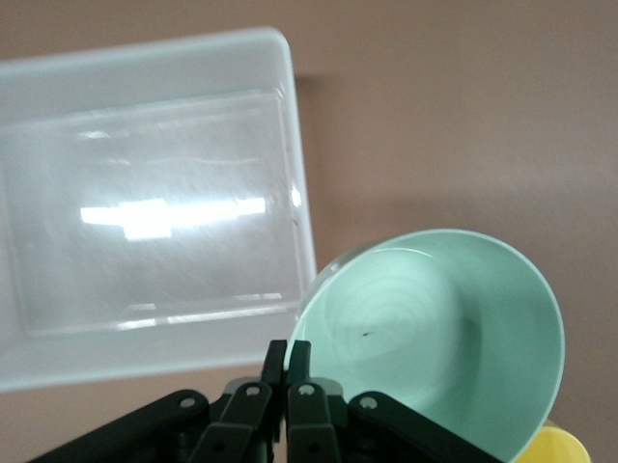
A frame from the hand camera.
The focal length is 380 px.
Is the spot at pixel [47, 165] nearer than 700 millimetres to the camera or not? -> yes
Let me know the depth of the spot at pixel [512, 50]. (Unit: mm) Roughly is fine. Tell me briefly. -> Somewhere near 359 millimetres.
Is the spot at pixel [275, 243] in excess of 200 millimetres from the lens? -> yes
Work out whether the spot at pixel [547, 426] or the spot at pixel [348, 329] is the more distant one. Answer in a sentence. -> The spot at pixel [547, 426] sits farther back.
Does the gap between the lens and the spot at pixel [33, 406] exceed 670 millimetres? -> no
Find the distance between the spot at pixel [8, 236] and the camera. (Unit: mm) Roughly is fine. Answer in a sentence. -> It's 370 millimetres away.
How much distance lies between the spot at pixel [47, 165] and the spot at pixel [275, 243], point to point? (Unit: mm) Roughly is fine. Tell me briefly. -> About 237 millimetres, straight-line.
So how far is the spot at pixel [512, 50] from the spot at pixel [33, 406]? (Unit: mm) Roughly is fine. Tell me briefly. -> Roughly 599 millimetres.
